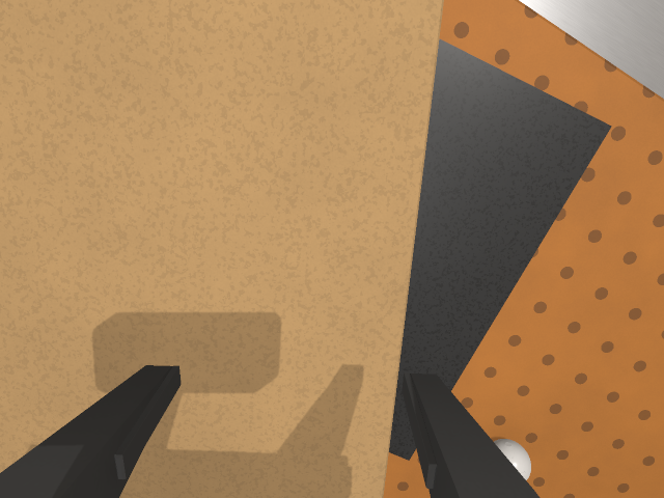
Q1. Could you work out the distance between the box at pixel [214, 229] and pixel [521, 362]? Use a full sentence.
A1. Going straight from the box at pixel [214, 229] to pixel [521, 362] covers 20.0 centimeters.

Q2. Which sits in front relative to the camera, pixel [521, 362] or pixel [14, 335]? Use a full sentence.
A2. Between pixel [521, 362] and pixel [14, 335], the lens is nearest to pixel [14, 335].

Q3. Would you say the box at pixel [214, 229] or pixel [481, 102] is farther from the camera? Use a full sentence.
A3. Of the box at pixel [214, 229] and pixel [481, 102], the one sitting further away is pixel [481, 102].

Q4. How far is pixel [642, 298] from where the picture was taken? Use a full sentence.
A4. The distance between the camera and pixel [642, 298] comes out to 23.5 centimeters.

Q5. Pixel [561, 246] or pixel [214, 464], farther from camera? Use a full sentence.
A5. In this photo, of pixel [561, 246] and pixel [214, 464], the more distant one is pixel [561, 246].

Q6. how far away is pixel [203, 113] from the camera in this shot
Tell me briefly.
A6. From the lens, pixel [203, 113] is about 14.6 centimeters away.

